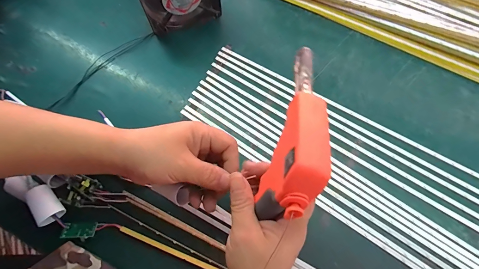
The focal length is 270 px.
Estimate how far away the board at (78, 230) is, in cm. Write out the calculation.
Edge pixels: (62, 230), (95, 230)
True size ≈ 4.3 cm
Size in the image = 95 − 62 = 33 px
Depth = focal length × true size ÷ size in the image = 270 × 4.3 ÷ 33 = 35.2 cm
